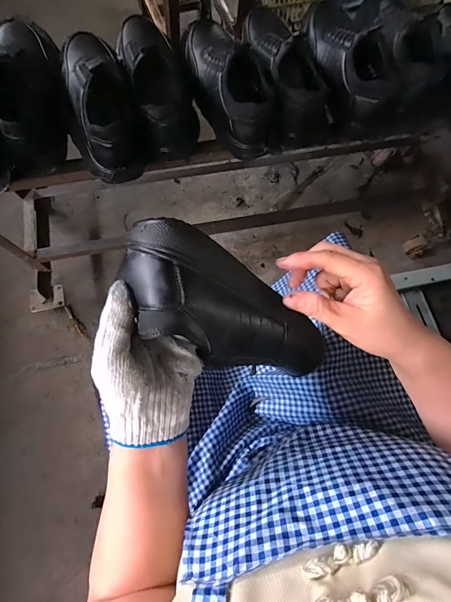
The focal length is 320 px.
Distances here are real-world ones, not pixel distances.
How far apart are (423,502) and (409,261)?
1080 millimetres

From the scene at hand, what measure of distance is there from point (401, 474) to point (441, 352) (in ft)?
0.357

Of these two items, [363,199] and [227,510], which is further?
[363,199]

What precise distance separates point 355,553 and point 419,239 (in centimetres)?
108.7

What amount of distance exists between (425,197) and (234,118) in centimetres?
79.3

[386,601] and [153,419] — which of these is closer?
[386,601]

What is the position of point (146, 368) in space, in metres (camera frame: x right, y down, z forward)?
(-0.063, 0.053, 0.254)

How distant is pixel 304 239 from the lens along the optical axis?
3.578ft

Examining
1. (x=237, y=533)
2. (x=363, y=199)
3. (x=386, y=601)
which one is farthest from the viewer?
(x=363, y=199)

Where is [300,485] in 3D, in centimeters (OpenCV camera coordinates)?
(6.2, 15.2, 26.3)

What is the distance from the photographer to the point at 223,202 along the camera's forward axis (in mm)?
1137

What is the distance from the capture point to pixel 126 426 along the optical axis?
9.82 inches

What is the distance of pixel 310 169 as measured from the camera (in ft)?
3.940

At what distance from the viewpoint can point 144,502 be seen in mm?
280

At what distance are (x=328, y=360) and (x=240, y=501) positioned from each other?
0.244m

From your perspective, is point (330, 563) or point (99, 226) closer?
point (330, 563)

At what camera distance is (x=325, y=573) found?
0.639 feet

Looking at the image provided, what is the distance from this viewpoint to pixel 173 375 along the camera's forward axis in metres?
0.271

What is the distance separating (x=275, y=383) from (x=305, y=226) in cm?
74.5

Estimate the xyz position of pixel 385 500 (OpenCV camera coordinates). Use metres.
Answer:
(0.112, 0.140, 0.224)

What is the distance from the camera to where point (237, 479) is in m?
0.310

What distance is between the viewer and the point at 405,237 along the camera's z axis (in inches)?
43.62

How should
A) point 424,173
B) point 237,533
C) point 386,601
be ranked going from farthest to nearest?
point 424,173 → point 237,533 → point 386,601
